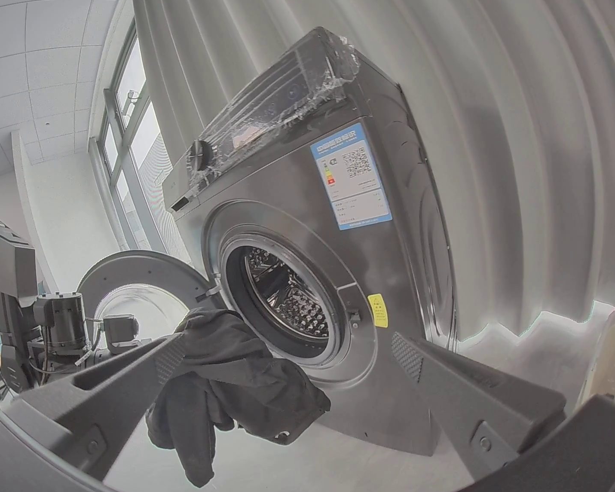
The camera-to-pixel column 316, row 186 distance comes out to 270 millimeters.
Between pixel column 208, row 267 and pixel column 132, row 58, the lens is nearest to pixel column 208, row 267.
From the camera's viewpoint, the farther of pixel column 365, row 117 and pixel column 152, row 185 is pixel column 152, row 185.
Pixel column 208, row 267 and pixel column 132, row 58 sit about 2608 millimeters from each other.
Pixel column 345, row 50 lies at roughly 195 millimeters from the camera.
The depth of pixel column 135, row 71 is 1425 millimeters.
